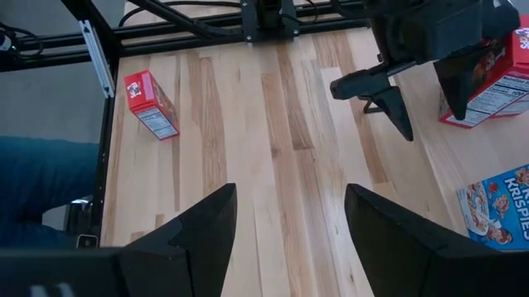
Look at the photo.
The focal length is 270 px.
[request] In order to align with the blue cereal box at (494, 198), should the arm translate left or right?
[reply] right
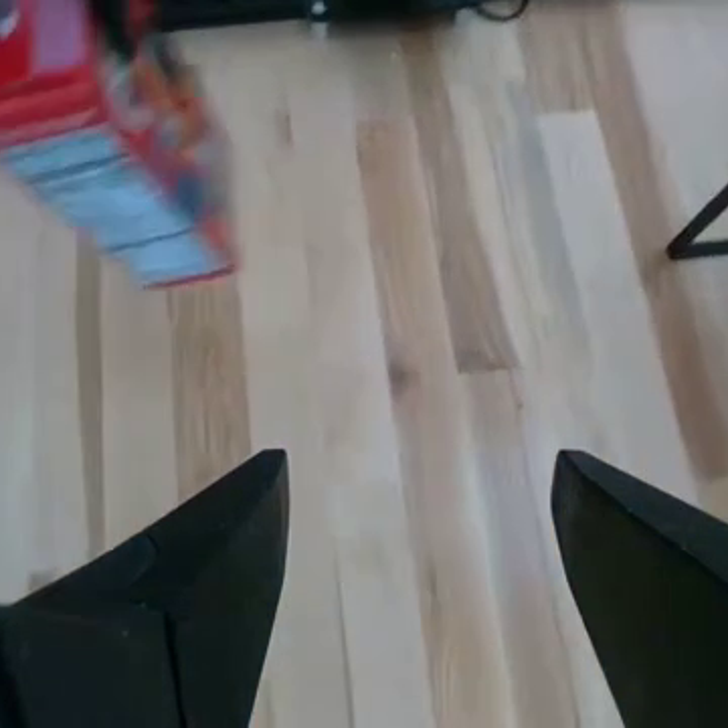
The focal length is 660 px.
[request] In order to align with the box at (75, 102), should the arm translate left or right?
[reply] left
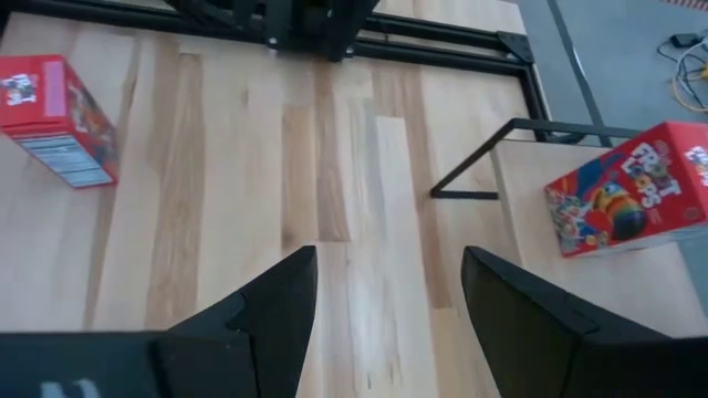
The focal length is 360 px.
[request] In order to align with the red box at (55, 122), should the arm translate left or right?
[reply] left
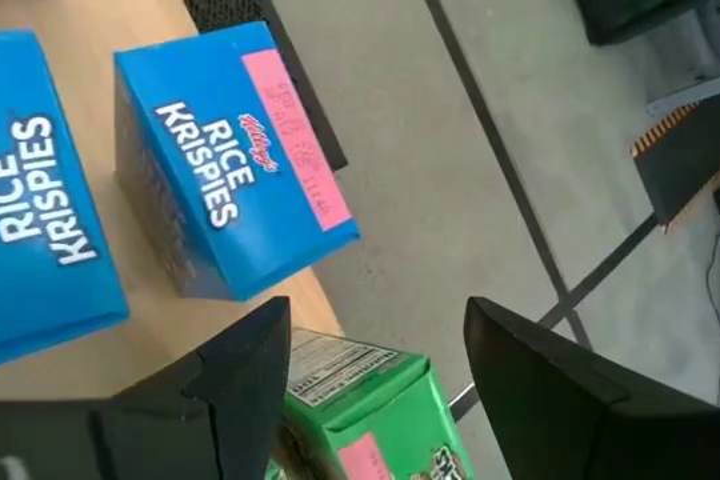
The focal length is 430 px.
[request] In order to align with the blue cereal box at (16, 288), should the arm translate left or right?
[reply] left
